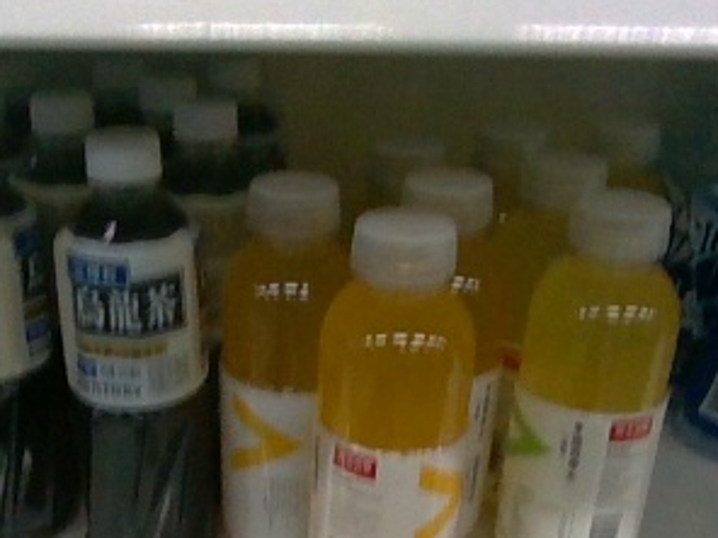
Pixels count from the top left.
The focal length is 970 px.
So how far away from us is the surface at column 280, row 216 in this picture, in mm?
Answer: 417 mm
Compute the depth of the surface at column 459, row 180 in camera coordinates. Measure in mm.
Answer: 424 mm
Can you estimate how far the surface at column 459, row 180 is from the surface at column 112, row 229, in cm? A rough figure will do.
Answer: 15 cm
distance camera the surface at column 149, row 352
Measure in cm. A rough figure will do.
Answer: 40 cm
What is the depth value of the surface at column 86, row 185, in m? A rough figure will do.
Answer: 0.45 m
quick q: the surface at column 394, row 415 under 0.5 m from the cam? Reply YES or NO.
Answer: YES
